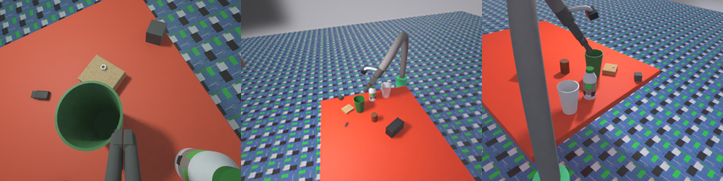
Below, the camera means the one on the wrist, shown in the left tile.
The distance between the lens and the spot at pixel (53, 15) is 121.9 cm.
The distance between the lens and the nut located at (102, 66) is 29.1 cm.
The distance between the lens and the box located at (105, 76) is 28.7 cm.
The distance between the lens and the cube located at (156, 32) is 29.1 cm.
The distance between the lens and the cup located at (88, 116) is 25.5 cm.
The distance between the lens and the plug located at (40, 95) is 30.6 cm.
